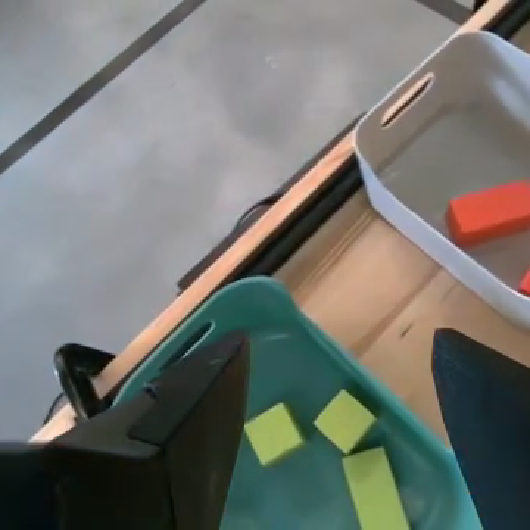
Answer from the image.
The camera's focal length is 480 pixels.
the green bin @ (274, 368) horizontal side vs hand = Left
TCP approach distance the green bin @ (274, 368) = 8.3 inches
